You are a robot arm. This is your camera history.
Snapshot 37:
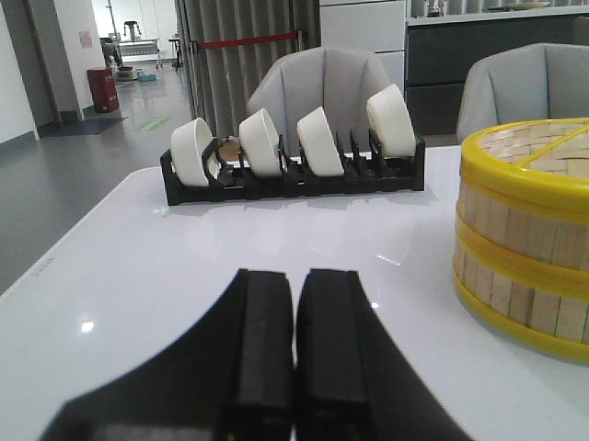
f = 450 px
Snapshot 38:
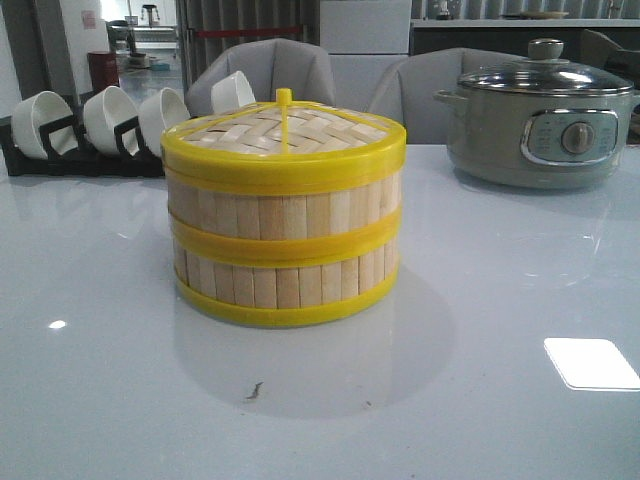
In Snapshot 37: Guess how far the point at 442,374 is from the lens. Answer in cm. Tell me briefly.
The range from the camera to the point at 442,374 is 34.8cm.
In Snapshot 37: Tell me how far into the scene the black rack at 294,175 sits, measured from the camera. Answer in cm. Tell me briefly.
The black rack at 294,175 sits 71.6cm from the camera.
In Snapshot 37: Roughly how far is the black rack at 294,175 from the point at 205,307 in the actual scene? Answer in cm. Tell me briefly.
Measured point to point, the black rack at 294,175 and the point at 205,307 are 31.4cm apart.
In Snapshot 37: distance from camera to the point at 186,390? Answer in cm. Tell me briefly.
The point at 186,390 appears at a camera distance of 6.9cm.
